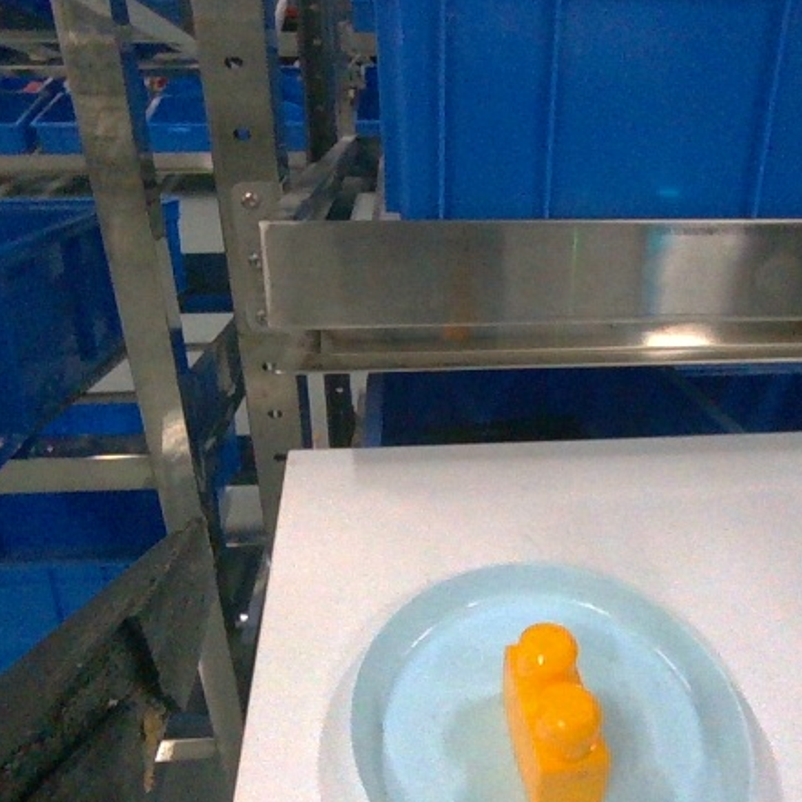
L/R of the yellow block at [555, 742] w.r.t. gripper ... right
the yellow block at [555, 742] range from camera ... 11.4 inches
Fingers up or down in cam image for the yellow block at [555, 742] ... down
